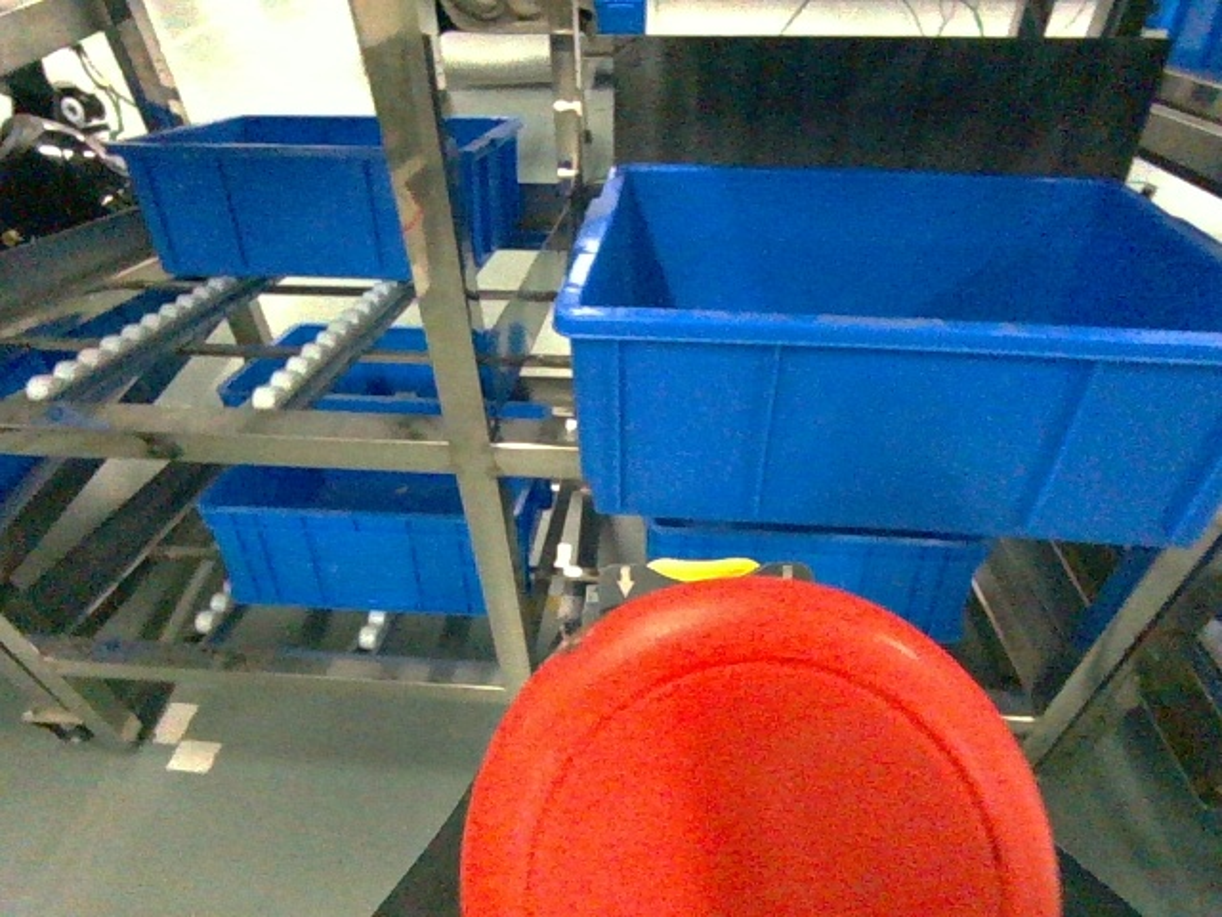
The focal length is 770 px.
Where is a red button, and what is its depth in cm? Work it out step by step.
Position in the image: (764, 765)
Edge pixels: (489, 746), (1018, 746)
Size in pixels = 1018 - 489 = 529 px
Physical size ~ 5.0 cm
Distance = focal length * physical size / size in pixels = 770 * 5.0 / 529 = 7.3 cm
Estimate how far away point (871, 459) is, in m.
0.521
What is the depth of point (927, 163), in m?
0.736
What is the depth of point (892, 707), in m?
0.069
